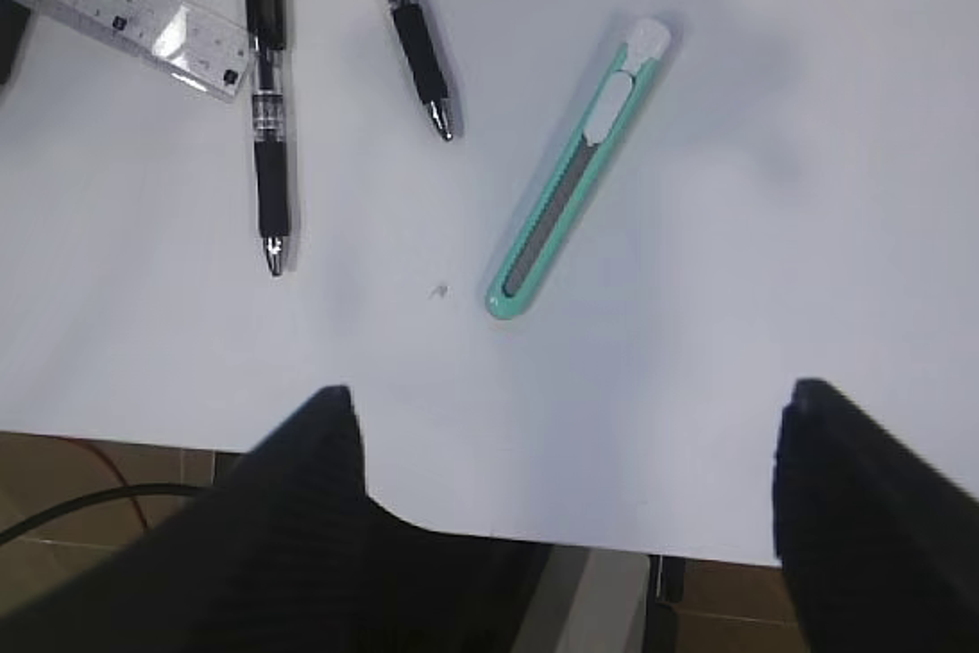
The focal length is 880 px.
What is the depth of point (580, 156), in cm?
33.2
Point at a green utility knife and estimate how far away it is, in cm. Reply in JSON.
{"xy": [627, 83], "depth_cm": 32.6}
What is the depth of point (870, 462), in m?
0.094
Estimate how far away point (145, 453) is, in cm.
126.7
